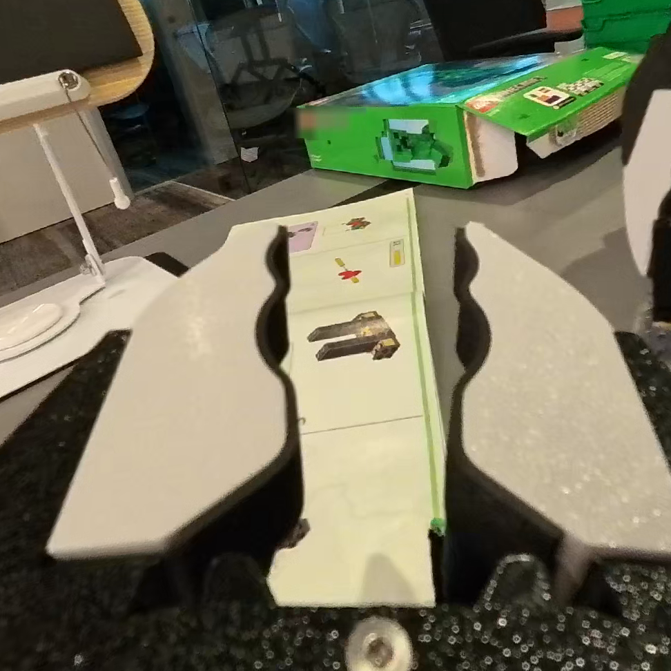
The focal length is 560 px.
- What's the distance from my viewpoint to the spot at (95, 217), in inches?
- Approx. 138.9 in
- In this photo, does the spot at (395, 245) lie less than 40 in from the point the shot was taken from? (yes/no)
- Yes
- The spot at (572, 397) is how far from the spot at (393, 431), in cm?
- Approx. 17.4 cm
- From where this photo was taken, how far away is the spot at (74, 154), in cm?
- Approx. 348.5 cm
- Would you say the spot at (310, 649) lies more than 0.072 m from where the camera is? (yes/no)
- No
